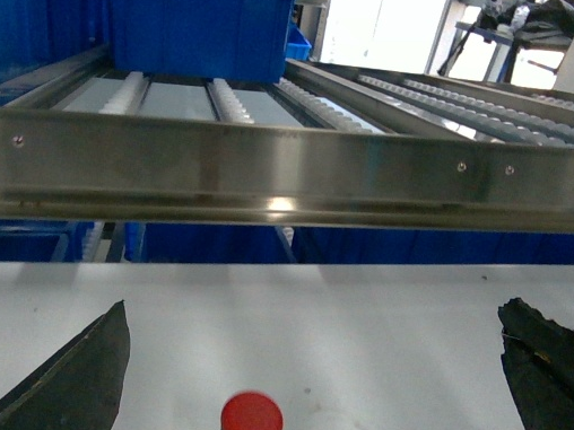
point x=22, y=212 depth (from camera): 40.2cm
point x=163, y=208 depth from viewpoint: 43.1cm
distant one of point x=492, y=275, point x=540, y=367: Point x=492, y=275
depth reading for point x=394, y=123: 67.8cm
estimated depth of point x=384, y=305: 50.1cm
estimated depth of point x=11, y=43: 57.2cm
